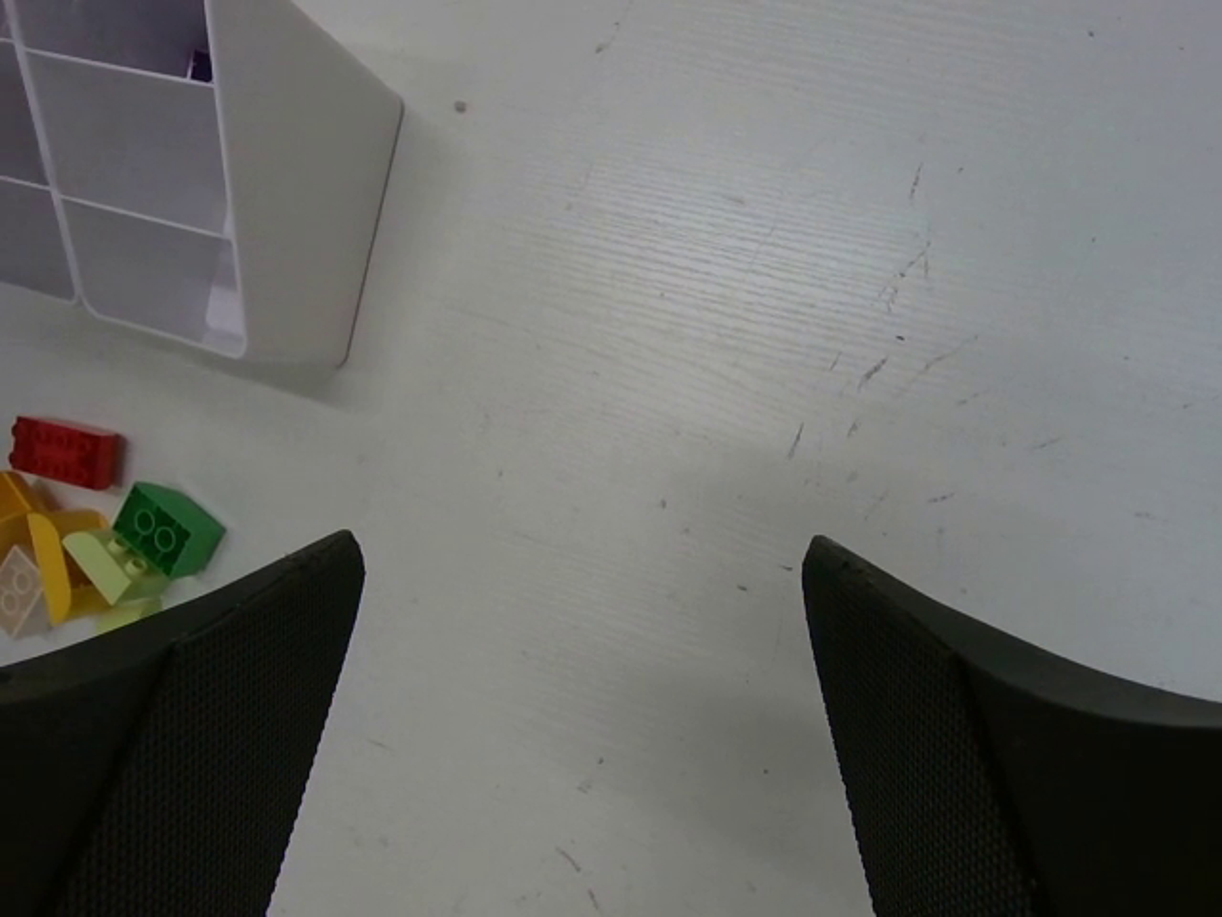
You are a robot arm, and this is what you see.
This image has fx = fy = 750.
### Tell me if the red lego is wider than 5 cm. Answer yes or no.
No.

### From the image, estimate how long the red lego really is. A rough figure will do.
6 cm.

### Width across the small green square brick near <163, 524>, please. A rough figure will do.
5 cm.

